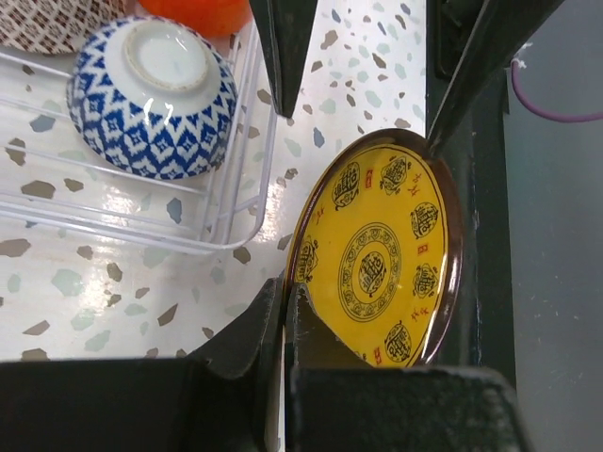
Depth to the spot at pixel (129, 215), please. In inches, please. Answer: 10.4 inches.
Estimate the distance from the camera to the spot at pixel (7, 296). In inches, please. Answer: 9.0 inches.
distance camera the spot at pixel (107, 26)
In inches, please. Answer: 8.9 inches.
